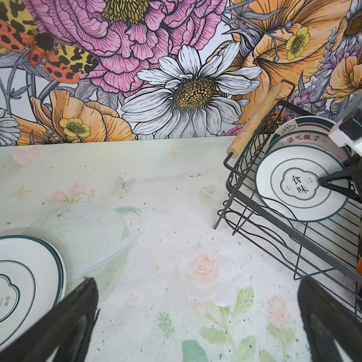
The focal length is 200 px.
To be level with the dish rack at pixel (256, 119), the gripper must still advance 28.1cm.
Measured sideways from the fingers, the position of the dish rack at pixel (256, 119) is 10.2cm to the right.
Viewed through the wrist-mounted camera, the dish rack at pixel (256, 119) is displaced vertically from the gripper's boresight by 1.2cm up.
